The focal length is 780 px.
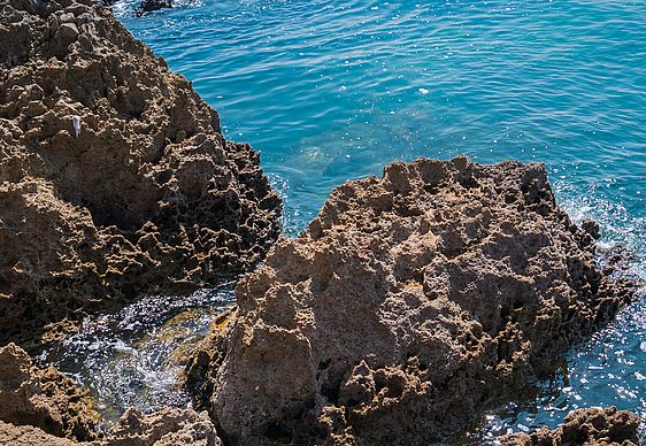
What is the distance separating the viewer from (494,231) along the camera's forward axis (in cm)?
1085

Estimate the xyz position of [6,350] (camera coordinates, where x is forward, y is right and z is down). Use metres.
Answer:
(8.82, -3.51, 1.41)

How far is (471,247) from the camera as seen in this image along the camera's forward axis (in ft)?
34.9

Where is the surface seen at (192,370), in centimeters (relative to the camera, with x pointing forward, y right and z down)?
(1039, -172, 196)

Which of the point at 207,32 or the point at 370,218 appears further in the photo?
the point at 207,32

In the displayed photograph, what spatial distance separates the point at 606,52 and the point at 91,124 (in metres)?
15.7

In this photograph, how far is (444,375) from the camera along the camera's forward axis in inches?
373

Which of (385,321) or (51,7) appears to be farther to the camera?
(51,7)

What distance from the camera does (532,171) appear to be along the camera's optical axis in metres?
12.5

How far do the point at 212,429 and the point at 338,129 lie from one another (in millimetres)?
11820

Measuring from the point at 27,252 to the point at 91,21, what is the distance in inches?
182

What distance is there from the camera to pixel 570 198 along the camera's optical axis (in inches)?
613

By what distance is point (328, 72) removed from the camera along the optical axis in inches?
882

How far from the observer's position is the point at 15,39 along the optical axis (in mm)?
13244

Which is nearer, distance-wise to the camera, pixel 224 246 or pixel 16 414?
pixel 16 414

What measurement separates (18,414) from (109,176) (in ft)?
16.3

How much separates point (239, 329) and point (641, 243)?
26.4 ft

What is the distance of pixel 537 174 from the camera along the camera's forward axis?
12.6 metres

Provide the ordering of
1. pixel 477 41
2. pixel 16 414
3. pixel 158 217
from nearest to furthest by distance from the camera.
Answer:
pixel 16 414 < pixel 158 217 < pixel 477 41

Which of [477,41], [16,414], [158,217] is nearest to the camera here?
[16,414]

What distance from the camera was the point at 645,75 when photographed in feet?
68.7

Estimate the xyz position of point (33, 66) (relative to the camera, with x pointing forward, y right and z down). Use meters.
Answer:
(13.07, -4.65, -2.51)

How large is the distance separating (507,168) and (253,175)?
4886 millimetres
